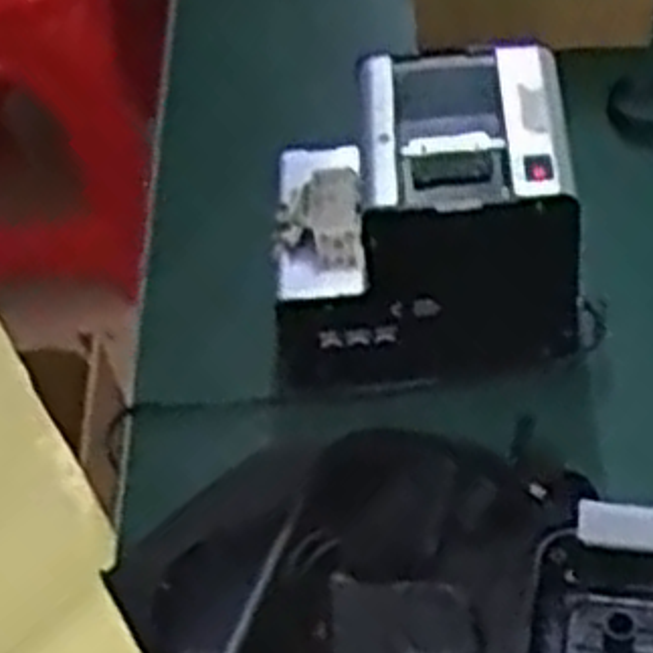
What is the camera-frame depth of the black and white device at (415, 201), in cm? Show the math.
Edge pixels: (428, 55), (428, 378)
Actual span across the line of sight ≈ 19.1 cm
Apparent span = 378 − 55 = 323 px
Focal length ≈ 1400 px
Depth = focal length × actual span ÷ apparent span = 1400 × 19.1 ÷ 323 = 82.8 cm
